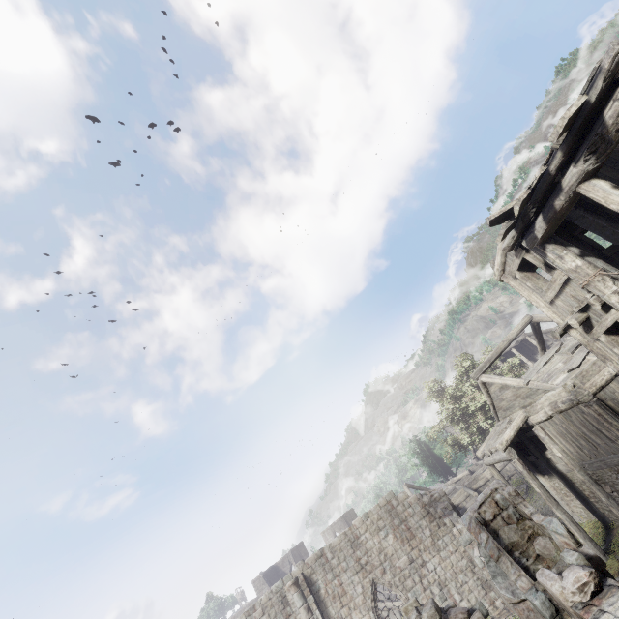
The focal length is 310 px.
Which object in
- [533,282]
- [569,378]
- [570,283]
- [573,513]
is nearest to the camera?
[570,283]

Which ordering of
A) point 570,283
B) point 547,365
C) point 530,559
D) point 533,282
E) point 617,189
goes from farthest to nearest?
point 547,365 > point 533,282 > point 570,283 > point 617,189 > point 530,559

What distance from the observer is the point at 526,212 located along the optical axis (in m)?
8.30

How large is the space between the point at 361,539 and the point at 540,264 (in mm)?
18216

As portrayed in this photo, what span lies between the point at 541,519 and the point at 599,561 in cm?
92

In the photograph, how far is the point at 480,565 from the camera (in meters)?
14.1

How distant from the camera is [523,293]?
10.5 meters

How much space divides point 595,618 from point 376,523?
56.0ft

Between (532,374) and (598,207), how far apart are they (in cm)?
832

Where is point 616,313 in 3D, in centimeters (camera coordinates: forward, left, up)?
(809, -802, -11)

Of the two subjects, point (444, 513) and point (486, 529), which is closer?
point (486, 529)

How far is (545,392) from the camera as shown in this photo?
44.9 ft

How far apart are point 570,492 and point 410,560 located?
9.46 m

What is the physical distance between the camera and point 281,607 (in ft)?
58.9

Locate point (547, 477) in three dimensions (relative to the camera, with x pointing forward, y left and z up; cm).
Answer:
(1780, -1371, -965)

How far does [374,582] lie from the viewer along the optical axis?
1755 centimetres

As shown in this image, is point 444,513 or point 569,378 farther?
point 444,513

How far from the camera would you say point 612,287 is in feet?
25.4

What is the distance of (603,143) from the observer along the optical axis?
622 cm

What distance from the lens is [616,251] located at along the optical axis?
1042cm

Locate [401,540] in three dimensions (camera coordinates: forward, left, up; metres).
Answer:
(18.19, -5.43, -13.56)

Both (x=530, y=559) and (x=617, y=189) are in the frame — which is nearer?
(x=530, y=559)

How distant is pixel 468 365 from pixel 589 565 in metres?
26.2
